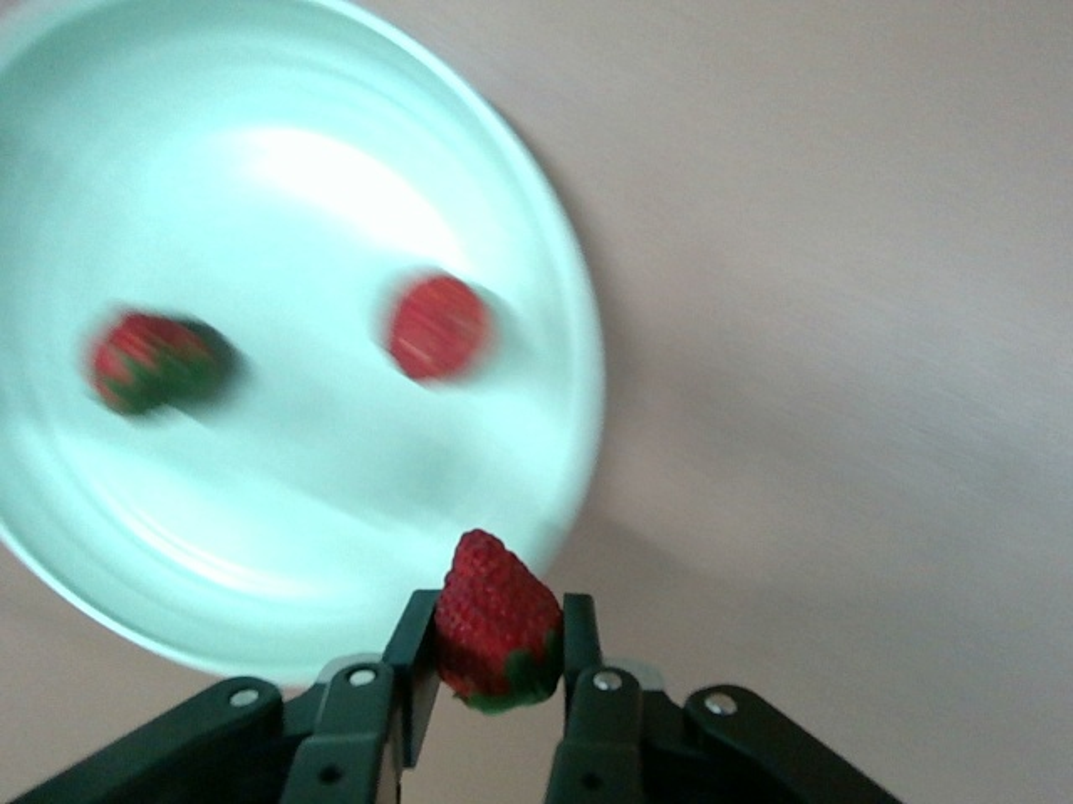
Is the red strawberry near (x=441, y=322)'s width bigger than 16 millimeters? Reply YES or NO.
YES
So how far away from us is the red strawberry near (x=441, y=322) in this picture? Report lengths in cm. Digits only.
17
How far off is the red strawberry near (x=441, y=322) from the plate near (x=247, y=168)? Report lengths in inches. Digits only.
3
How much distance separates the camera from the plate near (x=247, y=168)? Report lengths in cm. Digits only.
19
